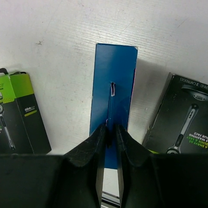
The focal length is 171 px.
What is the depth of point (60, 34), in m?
0.33
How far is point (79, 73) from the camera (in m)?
0.34
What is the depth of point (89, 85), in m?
0.34
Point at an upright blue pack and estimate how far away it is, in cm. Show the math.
Position in the image: (114, 78)
Endpoints: (109, 130), (117, 45)
Size in pixels = sqrt((117 - 109)**2 + (130 - 45)**2) = 85 px
Physical size ~ 7.0 cm
Depth = focal length * physical size / size in pixels = 171 * 7.0 / 85 = 14.1 cm
